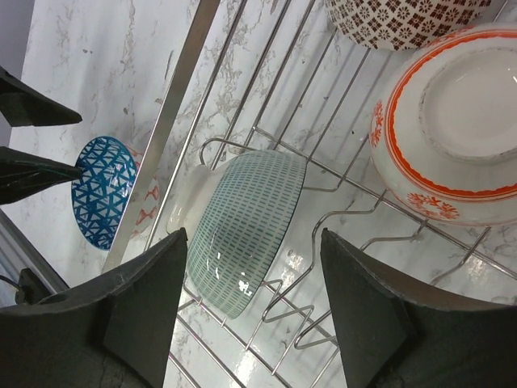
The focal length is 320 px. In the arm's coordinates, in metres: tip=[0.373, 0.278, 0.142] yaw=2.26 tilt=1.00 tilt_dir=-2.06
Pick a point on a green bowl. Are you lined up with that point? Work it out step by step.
Green bowl: pixel (241, 229)
Where the gripper would land if it went straight down: (259, 237)
Gap right in the image ≈ -0.009 m
Gap up in the image ≈ 0.003 m
Image right, in the arm's axes = (cos(yaw), sin(yaw)) = (cos(2.26), sin(2.26)) = (-0.636, 0.772)
Image up, in the arm's axes = (-sin(yaw), cos(yaw)) = (-0.772, -0.636)
Move = gap right × image right + gap up × image up = -0.009 × (-0.636, 0.772) + 0.003 × (-0.772, -0.636) = (0.003, -0.009) m
New position = tip + move = (0.373, 0.278) + (0.003, -0.009) = (0.376, 0.269) m
Length of the move = √(0.003² + (-0.009)²) = 0.009 m
Lined up (within 0.02 m)? 0.009 < 0.02, so yes
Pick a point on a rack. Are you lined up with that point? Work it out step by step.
Rack: pixel (311, 325)
Where the gripper would land if it went straight down: (259, 237)
Gap right in the image ≈ -0.020 m (measured in the arm's xy plane; from this camera angle, the point appears right of the landing spot)
Gap up in the image ≈ -0.087 m
Image right, in the arm's axes = (cos(yaw), sin(yaw)) = (cos(2.26), sin(2.26)) = (-0.636, 0.772)
Image up, in the arm's axes = (-sin(yaw), cos(yaw)) = (-0.772, -0.636)
Move = gap right × image right + gap up × image up = -0.020 × (-0.636, 0.772) + (-0.087) × (-0.772, -0.636) = (0.080, 0.040) m
New position = tip + move = (0.373, 0.278) + (0.080, 0.040) = (0.453, 0.318) m
Length of the move = √(0.080² + 0.040²) = 0.089 m
Lined up (within 0.02 m)? 0.089 ≥ 0.02, so no
